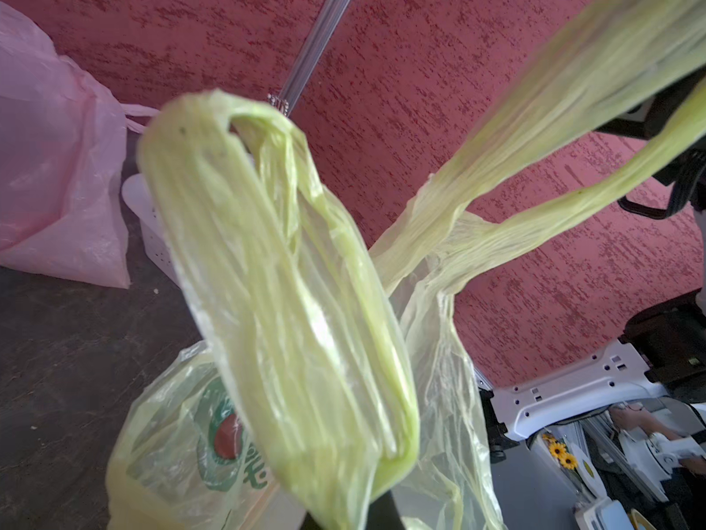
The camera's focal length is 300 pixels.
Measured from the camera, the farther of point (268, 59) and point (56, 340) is point (268, 59).
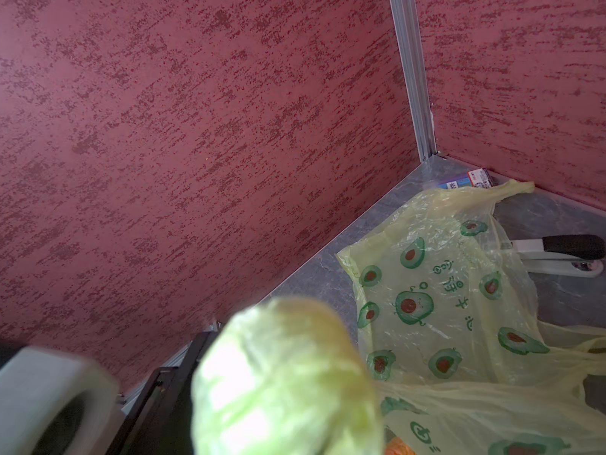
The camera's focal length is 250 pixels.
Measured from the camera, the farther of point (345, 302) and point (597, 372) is point (345, 302).
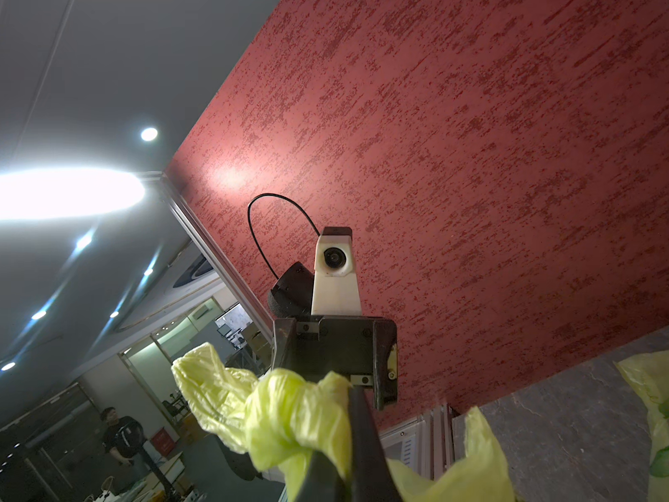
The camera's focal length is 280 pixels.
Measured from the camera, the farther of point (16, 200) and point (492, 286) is point (492, 286).
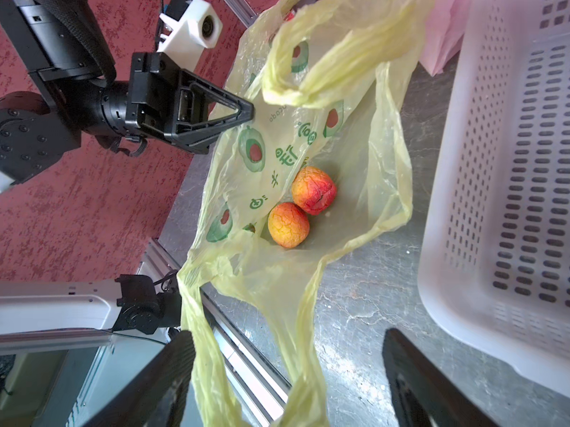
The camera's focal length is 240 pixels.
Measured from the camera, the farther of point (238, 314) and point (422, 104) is point (238, 314).
